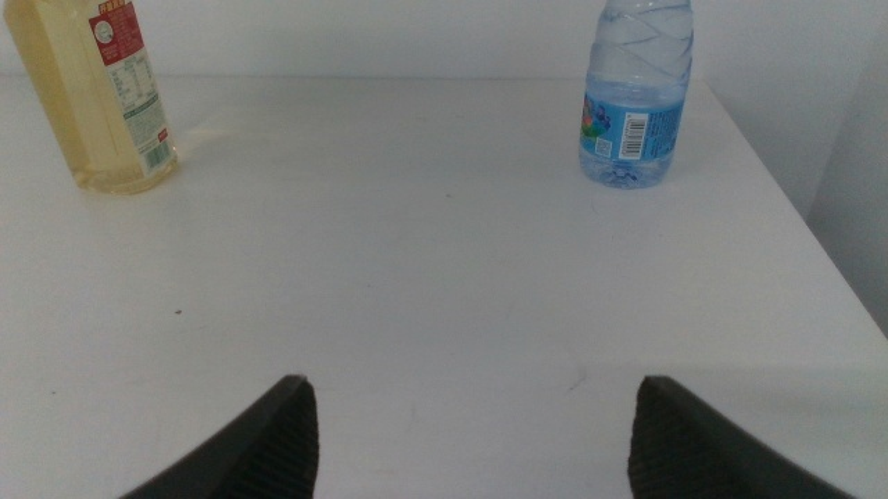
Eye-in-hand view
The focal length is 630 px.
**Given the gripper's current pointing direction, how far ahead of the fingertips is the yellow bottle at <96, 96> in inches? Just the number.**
12.1

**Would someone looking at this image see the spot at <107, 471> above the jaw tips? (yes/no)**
no

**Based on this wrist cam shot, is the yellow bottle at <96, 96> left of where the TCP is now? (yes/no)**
yes

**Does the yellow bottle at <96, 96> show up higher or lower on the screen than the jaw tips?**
higher

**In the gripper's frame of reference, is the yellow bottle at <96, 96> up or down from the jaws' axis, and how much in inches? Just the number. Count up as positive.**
0.9

